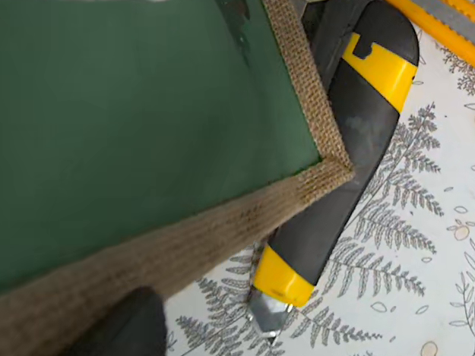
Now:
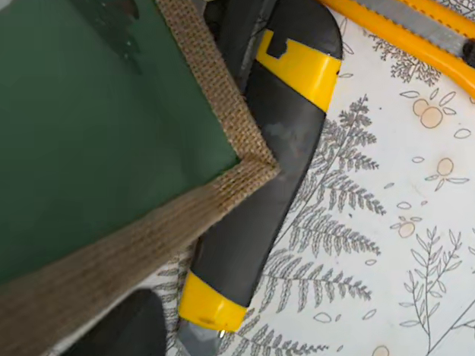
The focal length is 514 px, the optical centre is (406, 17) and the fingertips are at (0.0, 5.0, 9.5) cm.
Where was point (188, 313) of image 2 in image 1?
[261, 284]
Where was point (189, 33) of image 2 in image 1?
[289, 38]
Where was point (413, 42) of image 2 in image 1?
out of view
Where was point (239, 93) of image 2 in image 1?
[326, 97]
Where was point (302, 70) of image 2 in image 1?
[382, 72]
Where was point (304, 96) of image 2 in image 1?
[383, 95]
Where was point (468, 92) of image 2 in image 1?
out of view
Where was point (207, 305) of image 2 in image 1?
[280, 279]
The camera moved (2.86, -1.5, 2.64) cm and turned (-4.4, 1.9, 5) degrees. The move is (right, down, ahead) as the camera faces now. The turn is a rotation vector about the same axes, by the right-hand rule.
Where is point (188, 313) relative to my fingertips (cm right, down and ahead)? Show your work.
Match in image 1: (261, 284)
Lens distortion: small
Without the rotation = (261, 284) rotated by (4.4, -1.9, -5) degrees = (270, 250)
Disparity in x = 270 - 188 = 82 px
Pixels from centre = 270 - 406 = -136 px
Depth = (focal length * move right - pixels from centre * move ahead) / disparity = (514 * 2.86 - (-136) * 2.64) / 82 = (1470.04 - (-359.04)) / 82 = 1829.08 / 82 = 22.3 cm
Right of the camera ~ -9.5 cm
Down from the camera ~ 12.1 cm
Offset = (right, down, depth) - fingertips = (-9.5, 12.1, 22.3) - (0.0, 5.0, 9.5) = (-9.5, 7.1, 12.8) cm
Would the fingertips close on that exact spot? no
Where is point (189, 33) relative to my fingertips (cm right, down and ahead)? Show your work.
Match in image 1: (289, 38)
Lens distortion: small
Without the rotation = (289, 38) rotated by (4.4, -1.9, -5) degrees = (272, 10)
Disparity in x = 272 - 189 = 83 px
Pixels from centre = 272 - 406 = -134 px
Depth = (focal length * move right - pixels from centre * move ahead) / disparity = (514 * 2.86 - (-134) * 2.64) / 83 = (1470.04 - (-353.76)) / 83 = 1823.8 / 83 = 22.0 cm
Right of the camera = (x - centre x) * depth / focal length = (189 - 406) * 22.0 / 514 = -9.3 cm
Down from the camera = (y - centre y) * depth / focal length = (33 - 17) * 22.0 / 514 = 0.7 cm
Offset = (right, down, depth) - fingertips = (-9.3, 0.7, 22.0) - (0.0, 5.0, 9.5) = (-9.3, -4.3, 12.5) cm
Would the fingertips close on that exact spot? no
